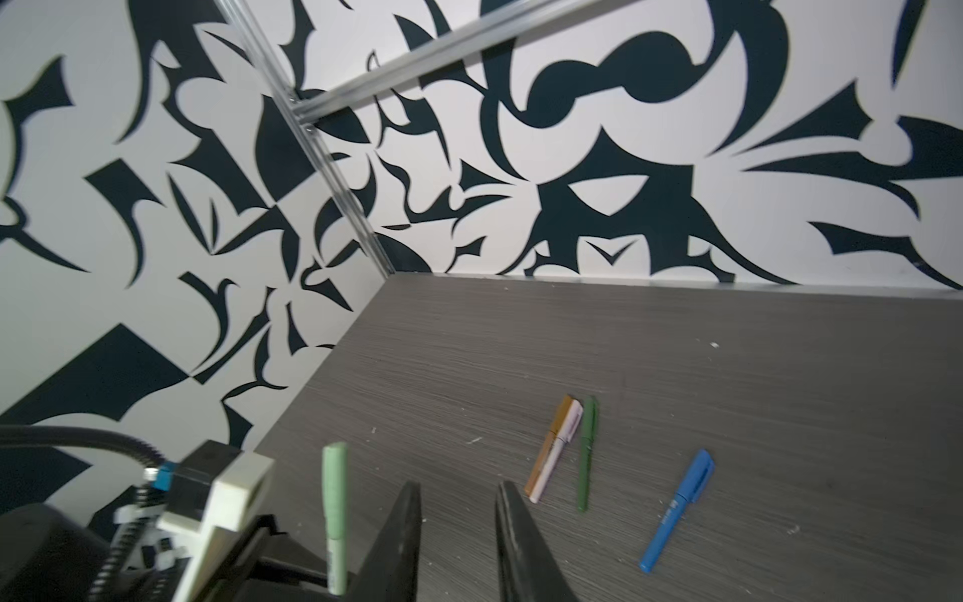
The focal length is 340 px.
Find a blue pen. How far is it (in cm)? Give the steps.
Position in the image: (700, 471)
Opposite edges: (646, 572), (709, 454)
Size in pixels = sqrt((709 - 646)^2 + (572 - 454)^2) = 134 px
Real size: about 13.5 cm
Distance = focal length * real size / size in pixels = 340 * 13.5 / 134 = 34.3 cm
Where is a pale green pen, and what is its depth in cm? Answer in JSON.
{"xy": [336, 452], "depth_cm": 20.0}
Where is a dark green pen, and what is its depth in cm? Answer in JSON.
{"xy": [590, 410], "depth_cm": 45.4}
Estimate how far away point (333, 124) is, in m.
0.721
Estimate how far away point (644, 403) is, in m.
0.447
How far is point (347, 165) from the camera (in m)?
0.785
